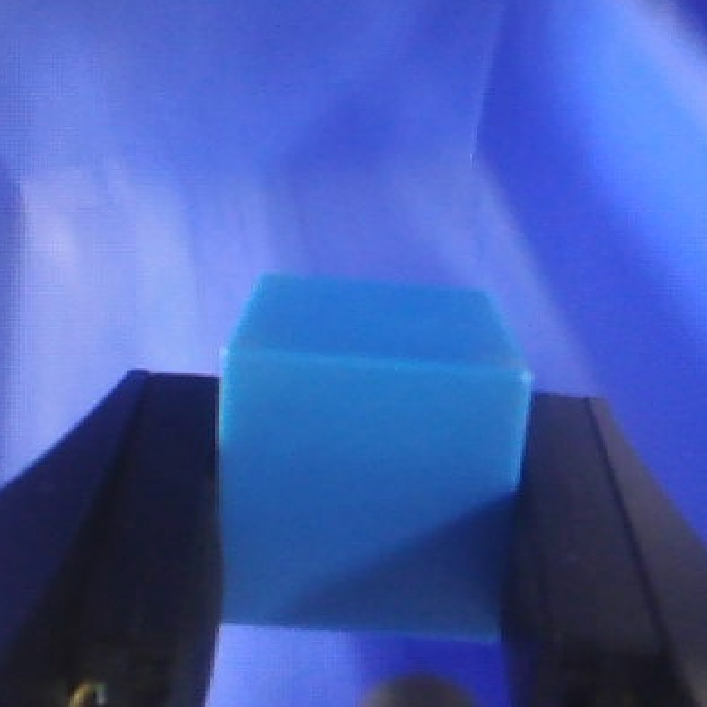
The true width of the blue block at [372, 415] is 3.1cm.
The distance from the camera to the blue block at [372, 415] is 9.3cm.
